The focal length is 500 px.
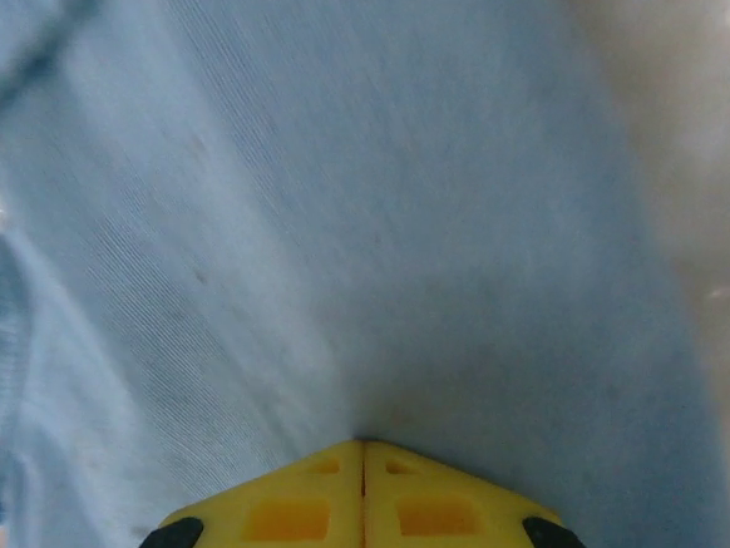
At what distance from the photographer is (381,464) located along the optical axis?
0.080m

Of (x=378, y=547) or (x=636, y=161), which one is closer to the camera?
(x=378, y=547)

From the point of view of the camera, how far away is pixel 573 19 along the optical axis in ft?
0.244

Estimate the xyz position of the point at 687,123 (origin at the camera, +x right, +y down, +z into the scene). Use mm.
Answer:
(49, -23, 75)

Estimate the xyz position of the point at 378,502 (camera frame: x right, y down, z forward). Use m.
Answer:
(0.002, 0.031, 0.067)

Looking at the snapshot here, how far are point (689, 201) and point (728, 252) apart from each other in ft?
0.036

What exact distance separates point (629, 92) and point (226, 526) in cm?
8.5

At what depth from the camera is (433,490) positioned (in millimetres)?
71

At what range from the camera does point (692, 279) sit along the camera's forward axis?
85mm

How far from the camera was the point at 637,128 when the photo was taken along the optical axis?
0.078 m

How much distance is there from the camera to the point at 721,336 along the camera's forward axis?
0.087 meters

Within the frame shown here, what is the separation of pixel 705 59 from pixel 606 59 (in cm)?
1.3

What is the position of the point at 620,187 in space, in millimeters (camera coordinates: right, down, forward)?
(41, -14, 78)

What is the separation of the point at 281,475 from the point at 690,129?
3.22 inches

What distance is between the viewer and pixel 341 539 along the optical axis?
5.9cm

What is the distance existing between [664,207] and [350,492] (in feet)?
0.222

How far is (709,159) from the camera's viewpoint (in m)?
0.076

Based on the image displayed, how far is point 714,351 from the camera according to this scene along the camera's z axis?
89 millimetres

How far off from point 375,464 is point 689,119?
2.84 inches
